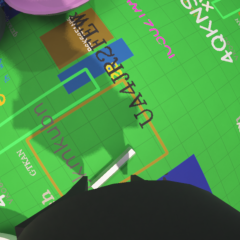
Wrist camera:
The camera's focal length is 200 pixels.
### What distance is the surface at (114, 70) from the camera at? Measure in cm. Just the number.
16.8

### From the camera, how far is the surface at (209, 32)? Measure in cm. Just the number.
18.0

### Find the distance between the surface at (209, 32) and the surface at (24, 129). Measure in cm. Just the number.
20.4

